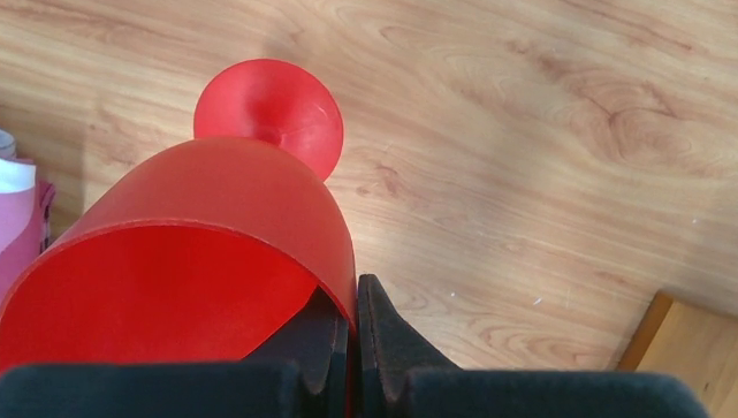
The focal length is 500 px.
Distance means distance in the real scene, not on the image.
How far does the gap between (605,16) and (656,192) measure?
128mm

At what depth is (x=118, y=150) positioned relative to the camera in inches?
13.04

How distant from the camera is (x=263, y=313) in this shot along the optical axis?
0.158 metres

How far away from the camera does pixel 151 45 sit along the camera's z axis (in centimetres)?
31.7

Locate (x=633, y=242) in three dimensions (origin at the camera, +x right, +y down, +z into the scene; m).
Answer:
(0.192, 0.024, 0.364)

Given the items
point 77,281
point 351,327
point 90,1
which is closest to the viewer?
point 351,327

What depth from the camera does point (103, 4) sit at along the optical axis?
310 mm

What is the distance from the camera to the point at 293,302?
6.24 inches

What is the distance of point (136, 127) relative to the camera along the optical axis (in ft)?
1.077

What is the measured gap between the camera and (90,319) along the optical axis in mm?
129

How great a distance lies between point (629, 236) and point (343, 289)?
321mm

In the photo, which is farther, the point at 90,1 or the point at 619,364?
the point at 619,364

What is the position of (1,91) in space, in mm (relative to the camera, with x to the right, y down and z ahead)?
(-242, -77, 319)

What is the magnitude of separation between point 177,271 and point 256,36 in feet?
0.695

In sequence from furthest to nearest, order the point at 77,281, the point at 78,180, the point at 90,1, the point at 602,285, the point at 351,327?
the point at 602,285 → the point at 78,180 → the point at 90,1 → the point at 77,281 → the point at 351,327

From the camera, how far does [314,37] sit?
0.321 m

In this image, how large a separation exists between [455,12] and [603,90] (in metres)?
0.114

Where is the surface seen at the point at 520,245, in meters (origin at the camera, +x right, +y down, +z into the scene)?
(0.109, 0.027, 0.360)

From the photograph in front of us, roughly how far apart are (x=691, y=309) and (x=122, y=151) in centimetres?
41.3

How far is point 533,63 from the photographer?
33.2 centimetres

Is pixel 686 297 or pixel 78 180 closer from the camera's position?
pixel 78 180

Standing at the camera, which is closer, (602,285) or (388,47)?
(388,47)
